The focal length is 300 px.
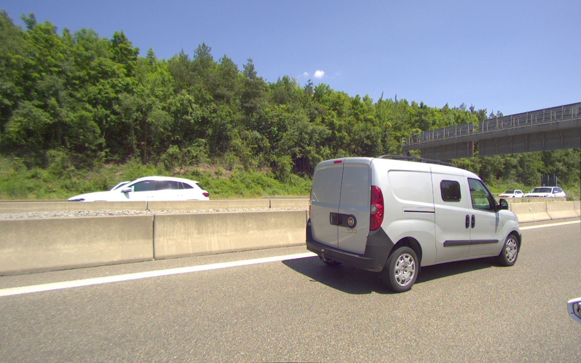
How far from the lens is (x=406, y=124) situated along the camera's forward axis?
5645cm

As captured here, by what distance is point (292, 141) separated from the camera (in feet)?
128

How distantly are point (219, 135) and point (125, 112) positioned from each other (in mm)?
16077

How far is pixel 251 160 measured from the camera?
3876 centimetres

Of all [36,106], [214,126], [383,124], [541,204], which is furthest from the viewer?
[383,124]

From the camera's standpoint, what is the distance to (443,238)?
15.2ft

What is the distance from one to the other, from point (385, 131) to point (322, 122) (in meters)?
11.7

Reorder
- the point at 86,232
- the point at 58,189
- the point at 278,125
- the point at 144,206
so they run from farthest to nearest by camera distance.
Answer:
the point at 278,125 > the point at 58,189 > the point at 144,206 > the point at 86,232

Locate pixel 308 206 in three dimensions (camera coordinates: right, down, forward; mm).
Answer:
(230, 322, 4305)

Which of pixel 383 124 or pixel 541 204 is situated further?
pixel 383 124

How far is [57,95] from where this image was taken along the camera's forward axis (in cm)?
2812

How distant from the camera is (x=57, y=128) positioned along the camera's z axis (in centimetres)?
2910

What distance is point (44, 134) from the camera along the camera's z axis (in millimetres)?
31584

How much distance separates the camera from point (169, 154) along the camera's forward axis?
35.5m

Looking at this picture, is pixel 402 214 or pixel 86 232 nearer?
pixel 402 214

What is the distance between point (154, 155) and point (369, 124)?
33637 millimetres

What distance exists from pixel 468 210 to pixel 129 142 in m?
37.7

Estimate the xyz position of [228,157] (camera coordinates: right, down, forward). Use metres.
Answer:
(-8.18, -3.25, 37.97)

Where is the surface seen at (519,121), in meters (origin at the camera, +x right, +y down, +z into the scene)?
(23.83, -6.26, 31.34)

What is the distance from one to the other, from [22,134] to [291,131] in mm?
27565

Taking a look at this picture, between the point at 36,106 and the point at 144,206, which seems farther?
the point at 36,106

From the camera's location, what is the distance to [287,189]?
16.0ft

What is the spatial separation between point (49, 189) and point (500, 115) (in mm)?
44765
